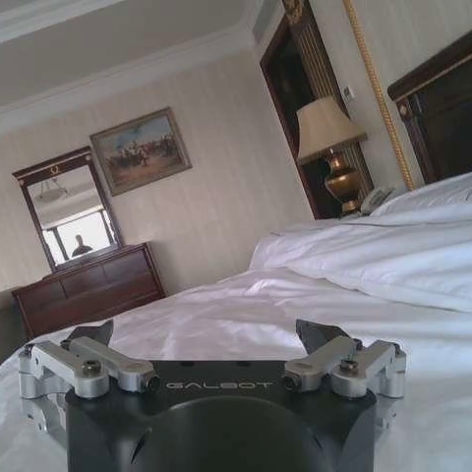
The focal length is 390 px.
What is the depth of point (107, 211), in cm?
353.8
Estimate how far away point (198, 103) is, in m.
3.612
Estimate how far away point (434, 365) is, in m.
0.439
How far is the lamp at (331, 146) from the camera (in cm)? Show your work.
Actual size ≈ 56.1 cm
Edges: (298, 110), (359, 178)
Size in the image = sqrt((359 - 298)^2 + (178 - 110)^2) = 91 px
Distance from the camera = focal length * actual size / size in the image = 390 * 56.1 / 91 = 240.4 cm
